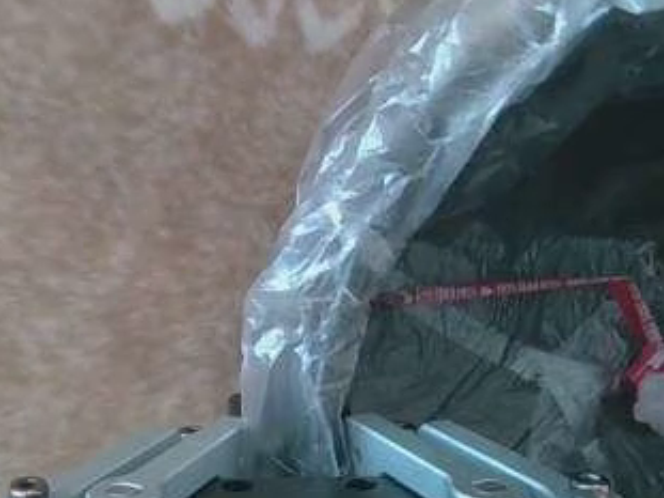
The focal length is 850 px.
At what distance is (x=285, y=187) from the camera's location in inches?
18.31

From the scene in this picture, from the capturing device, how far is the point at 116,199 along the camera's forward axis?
43.8 cm

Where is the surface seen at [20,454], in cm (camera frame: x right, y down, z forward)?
(-15.5, 10.3, 40.9)

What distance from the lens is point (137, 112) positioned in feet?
1.47

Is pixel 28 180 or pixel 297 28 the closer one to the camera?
pixel 28 180

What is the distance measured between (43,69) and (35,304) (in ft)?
0.41

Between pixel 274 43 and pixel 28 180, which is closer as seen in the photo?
pixel 28 180

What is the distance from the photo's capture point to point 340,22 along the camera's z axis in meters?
0.49

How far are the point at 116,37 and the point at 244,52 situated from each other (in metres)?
0.07

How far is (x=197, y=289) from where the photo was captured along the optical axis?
44.4cm

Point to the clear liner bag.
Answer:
[554, 7]

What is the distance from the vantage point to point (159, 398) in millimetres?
431

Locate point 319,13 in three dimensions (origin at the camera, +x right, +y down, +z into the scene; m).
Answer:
(-0.008, -0.136, 0.484)

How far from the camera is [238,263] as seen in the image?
45.2 cm

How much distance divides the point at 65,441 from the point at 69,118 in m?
0.17

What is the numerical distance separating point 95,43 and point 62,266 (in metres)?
0.12

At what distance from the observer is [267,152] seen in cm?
46.5
